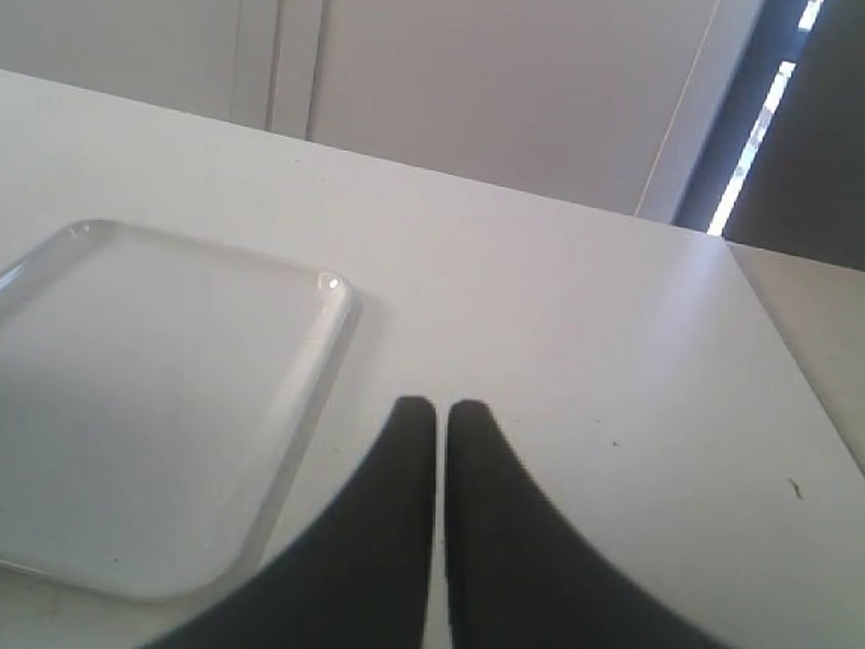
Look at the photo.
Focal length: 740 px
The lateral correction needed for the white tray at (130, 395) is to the left.
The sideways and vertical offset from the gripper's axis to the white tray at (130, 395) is 15.8 centimetres to the left and 13.0 centimetres down.
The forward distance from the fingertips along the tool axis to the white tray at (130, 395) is 23.7 centimetres.
